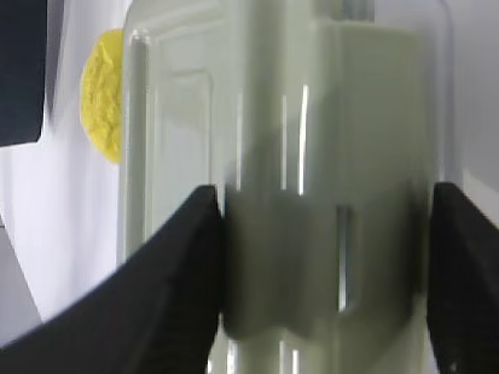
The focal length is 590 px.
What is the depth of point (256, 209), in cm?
10.2
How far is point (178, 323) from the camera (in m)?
0.082
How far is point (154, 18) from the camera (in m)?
0.156
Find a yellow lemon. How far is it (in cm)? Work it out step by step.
Position in the image: (102, 75)
Edge pixels: (100, 149), (102, 34)
Span in the image = sqrt((102 - 100)**2 + (149 - 34)**2) = 115 px
True span ~ 5.5 cm
Distance = focal length * true span / span in the image = 590 * 5.5 / 115 = 28.2 cm
